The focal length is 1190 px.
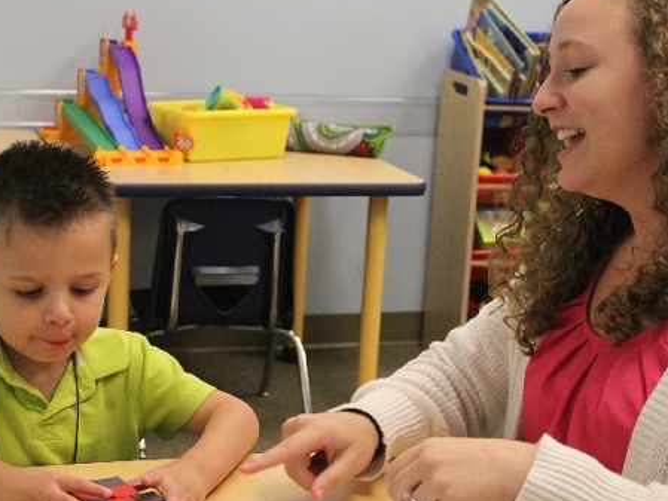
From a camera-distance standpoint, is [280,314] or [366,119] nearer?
[280,314]

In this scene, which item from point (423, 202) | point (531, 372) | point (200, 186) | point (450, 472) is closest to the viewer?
point (450, 472)

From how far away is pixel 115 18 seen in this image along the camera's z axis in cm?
393

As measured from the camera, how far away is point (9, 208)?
5.22 ft

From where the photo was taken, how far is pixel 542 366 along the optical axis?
155 centimetres

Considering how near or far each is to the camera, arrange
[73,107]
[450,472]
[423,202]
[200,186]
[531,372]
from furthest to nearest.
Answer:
[423,202] → [73,107] → [200,186] → [531,372] → [450,472]

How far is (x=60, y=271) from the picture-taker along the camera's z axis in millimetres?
1573

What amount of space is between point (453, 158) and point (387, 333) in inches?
28.6

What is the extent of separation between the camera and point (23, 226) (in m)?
1.58

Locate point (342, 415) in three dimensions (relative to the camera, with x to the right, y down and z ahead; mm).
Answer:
(11, 209, 1514)

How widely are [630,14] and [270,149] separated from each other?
2266 millimetres

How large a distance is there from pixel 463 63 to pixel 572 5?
8.84ft

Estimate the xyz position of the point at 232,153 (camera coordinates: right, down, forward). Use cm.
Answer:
(-30, -29, 354)

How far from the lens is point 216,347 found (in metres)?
4.26

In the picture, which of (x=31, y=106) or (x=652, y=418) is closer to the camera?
(x=652, y=418)

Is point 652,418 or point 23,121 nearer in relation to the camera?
point 652,418

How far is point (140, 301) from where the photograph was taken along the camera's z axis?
3340 mm

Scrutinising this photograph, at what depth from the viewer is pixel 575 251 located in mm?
1600

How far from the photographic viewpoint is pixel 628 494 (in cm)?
120

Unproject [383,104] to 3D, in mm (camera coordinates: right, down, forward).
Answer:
(175, -521, 4253)

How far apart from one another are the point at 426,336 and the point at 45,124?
1.59 metres

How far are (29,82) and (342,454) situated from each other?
9.01 feet

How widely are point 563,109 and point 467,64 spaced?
2.66m
